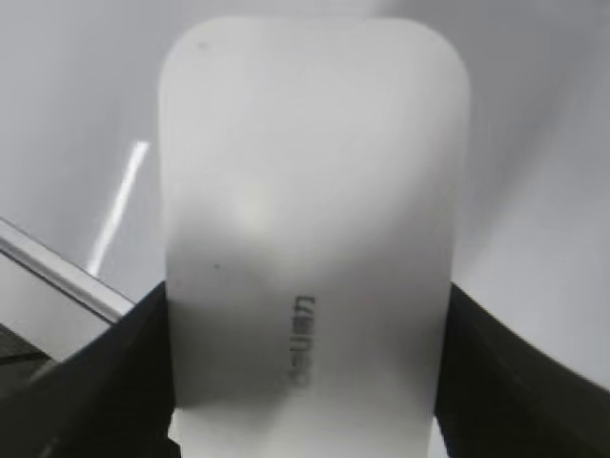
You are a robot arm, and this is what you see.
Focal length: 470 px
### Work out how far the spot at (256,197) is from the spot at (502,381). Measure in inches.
Straight line: 2.3 in.

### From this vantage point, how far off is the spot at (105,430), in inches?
Depth: 2.8 in.

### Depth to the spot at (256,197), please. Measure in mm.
Around 100 mm.

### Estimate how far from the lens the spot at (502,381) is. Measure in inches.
Roughly 3.0 in.

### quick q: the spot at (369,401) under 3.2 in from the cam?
No.

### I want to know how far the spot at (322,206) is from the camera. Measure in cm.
It's roughly 10.0 cm from the lens.

